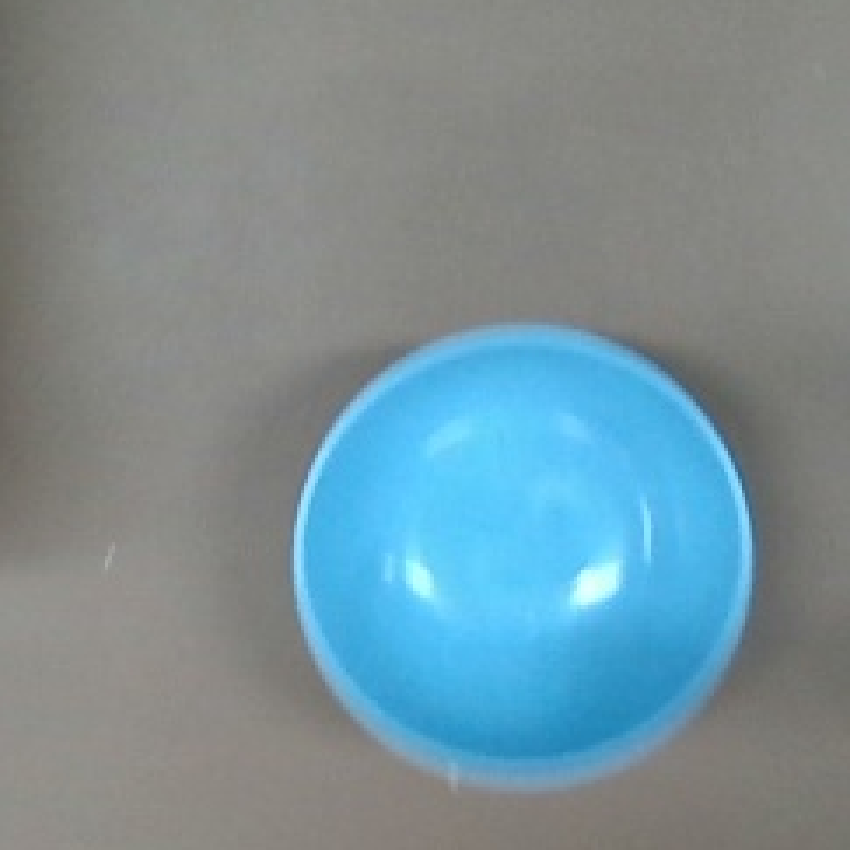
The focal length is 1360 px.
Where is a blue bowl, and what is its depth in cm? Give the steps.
Position in the image: (519, 554)
Opposite edges: (292, 557), (753, 557)
Size in the image = 753 − 292 = 461 px
Actual size ≈ 13.9 cm
Depth = focal length × actual size / size in the image = 1360 × 13.9 / 461 = 41.0 cm
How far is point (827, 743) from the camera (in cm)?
46.2
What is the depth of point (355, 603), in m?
0.424
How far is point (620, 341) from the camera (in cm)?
43.7
